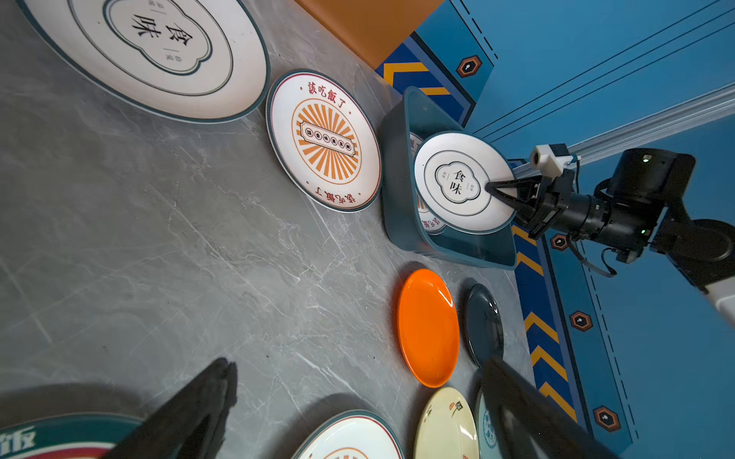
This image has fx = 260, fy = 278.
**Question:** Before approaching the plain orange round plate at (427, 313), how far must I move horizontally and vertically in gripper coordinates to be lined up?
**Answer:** 4.3 in to the right / 8.0 in down

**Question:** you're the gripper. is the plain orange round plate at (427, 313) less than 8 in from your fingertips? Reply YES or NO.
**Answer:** NO

